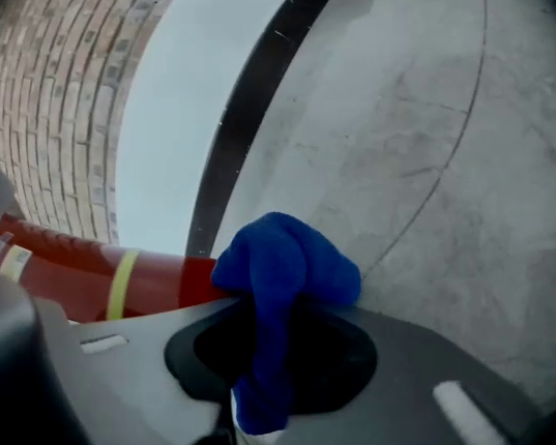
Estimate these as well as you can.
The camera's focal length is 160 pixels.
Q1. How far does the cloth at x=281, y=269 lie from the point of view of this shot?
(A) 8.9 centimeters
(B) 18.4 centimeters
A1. A

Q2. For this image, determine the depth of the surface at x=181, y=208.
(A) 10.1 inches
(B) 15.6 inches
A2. B

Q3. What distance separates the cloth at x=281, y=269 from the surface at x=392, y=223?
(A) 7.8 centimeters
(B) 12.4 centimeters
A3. A

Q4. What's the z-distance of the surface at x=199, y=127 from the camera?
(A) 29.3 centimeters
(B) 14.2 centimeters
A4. A

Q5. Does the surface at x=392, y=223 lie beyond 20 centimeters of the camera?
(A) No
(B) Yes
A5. A

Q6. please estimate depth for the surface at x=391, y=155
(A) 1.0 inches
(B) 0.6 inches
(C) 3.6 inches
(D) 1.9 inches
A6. C

